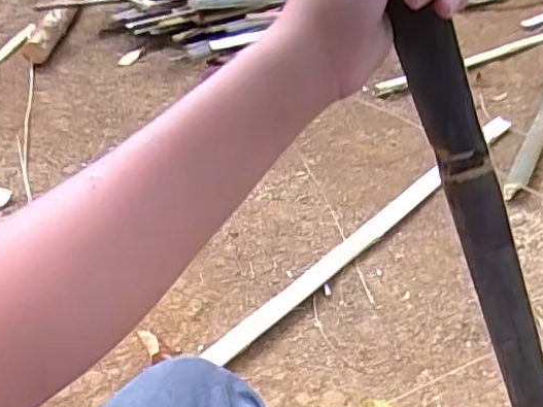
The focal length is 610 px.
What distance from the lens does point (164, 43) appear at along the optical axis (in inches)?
64.97

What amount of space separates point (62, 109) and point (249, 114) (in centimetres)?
121.9

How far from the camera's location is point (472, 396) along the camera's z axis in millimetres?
798

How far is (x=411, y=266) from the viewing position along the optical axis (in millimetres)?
998

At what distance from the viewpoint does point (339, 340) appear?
88.8cm

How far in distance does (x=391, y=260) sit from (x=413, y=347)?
0.585ft

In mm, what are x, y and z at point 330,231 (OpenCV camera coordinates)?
(105, 52, 1079)

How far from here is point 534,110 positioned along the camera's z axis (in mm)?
1378

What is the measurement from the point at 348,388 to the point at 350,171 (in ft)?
1.677

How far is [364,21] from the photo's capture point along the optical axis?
314mm

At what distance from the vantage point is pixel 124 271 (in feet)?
1.067

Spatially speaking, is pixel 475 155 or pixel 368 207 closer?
pixel 475 155

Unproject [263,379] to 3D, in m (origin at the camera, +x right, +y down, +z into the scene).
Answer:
(-0.011, 0.247, 0.829)

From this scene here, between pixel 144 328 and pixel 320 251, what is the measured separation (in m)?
0.325

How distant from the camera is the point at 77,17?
1.741 metres

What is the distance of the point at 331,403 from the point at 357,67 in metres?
0.574

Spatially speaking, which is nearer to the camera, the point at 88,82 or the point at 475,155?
the point at 475,155

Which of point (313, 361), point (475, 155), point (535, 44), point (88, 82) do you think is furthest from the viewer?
point (535, 44)

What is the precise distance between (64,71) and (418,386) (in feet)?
3.937

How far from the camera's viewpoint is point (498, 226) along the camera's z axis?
1.351 feet

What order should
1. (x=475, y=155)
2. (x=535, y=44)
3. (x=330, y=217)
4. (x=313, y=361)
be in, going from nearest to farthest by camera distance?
(x=475, y=155), (x=313, y=361), (x=330, y=217), (x=535, y=44)

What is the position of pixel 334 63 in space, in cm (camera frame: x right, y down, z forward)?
(3.2, -6.9, 31.6)
